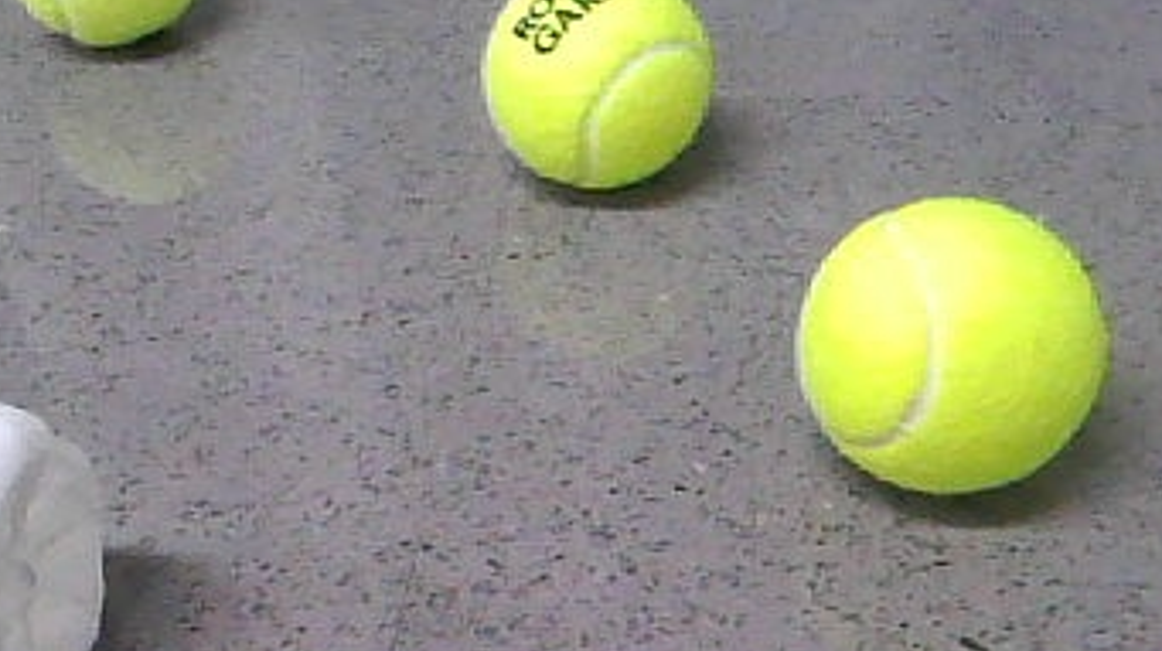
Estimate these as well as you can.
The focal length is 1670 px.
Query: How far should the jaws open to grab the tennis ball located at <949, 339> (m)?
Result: 0.065 m
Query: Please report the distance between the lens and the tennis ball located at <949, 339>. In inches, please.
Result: 13.8 in
